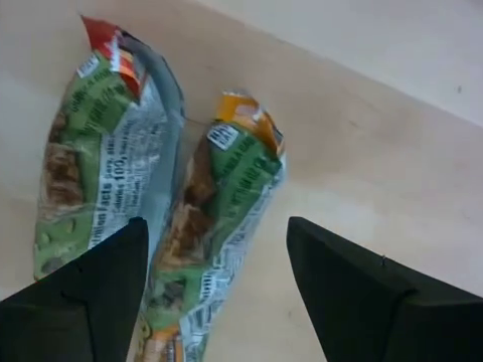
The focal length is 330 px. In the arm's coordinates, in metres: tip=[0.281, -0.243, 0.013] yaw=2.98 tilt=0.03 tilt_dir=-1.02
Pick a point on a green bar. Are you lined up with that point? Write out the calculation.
Green bar: pixel (220, 210)
Going straight down, the gripper lands at: (225, 234)
Gap right in the image ≈ -0.002 m
Gap up in the image ≈ 0.012 m
Image right, in the arm's axes = (cos(yaw), sin(yaw)) = (cos(2.98), sin(2.98)) = (-0.987, 0.161)
Image up, in the arm's axes = (-sin(yaw), cos(yaw)) = (-0.161, -0.987)
Move = gap right * image right + gap up * image up = -0.002 * (-0.987, 0.161) + 0.012 * (-0.161, -0.987) = (0.000, -0.012) m
Target = tip + move = (0.281, -0.243) + (0.000, -0.012) = (0.281, -0.255) m
Length of the move = sqrt(0.000^2 + (-0.012)^2) = 0.012 m
Lined up (within 0.02 m)? 0.012 < 0.02, so yes
